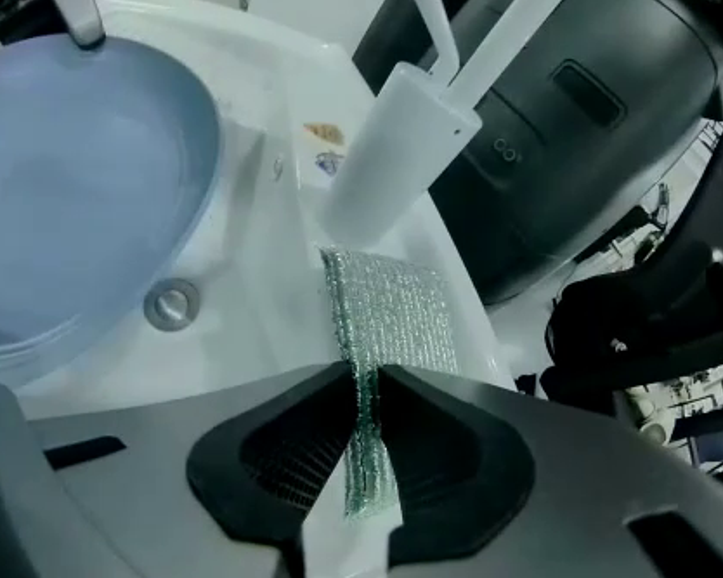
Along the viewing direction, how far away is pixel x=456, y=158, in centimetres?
44.8

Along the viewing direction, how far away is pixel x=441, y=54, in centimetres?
9.2

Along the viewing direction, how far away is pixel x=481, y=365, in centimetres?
15.9

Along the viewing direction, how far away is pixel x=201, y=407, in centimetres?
7.4

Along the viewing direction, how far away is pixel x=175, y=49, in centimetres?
22.1

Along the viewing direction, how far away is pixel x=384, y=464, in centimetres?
12.1

